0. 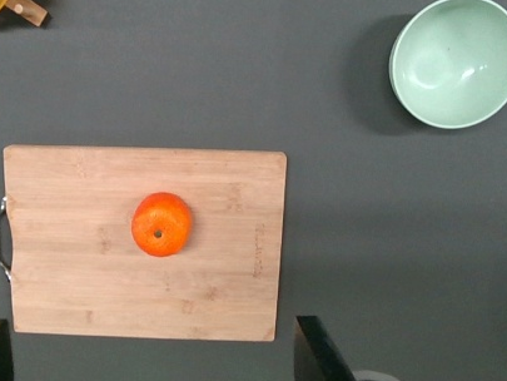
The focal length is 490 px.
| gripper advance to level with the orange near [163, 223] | 35cm |
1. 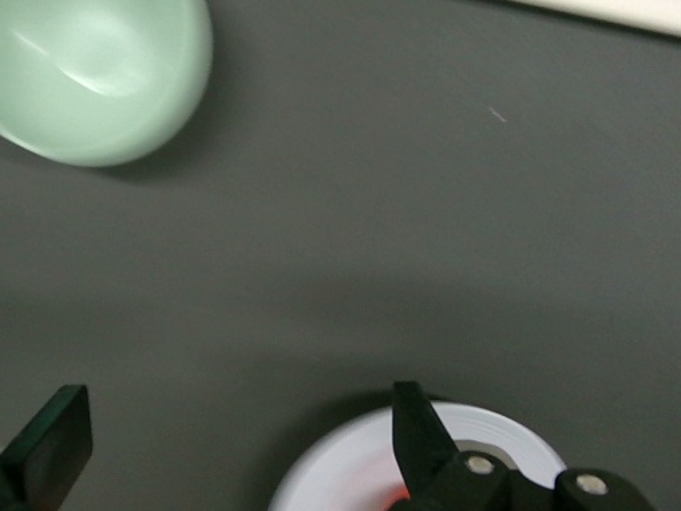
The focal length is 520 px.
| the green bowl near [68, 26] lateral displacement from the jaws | 12cm to the left |
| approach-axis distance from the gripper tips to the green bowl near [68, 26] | 16cm |
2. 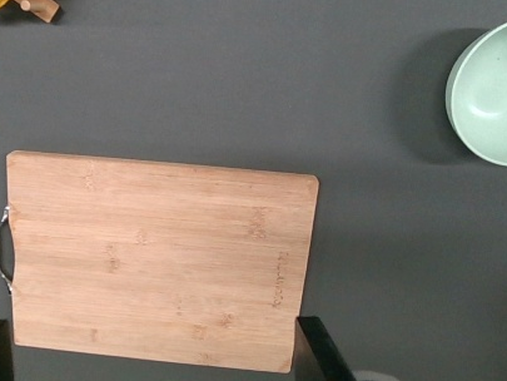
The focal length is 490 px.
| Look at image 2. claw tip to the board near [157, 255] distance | 37cm |
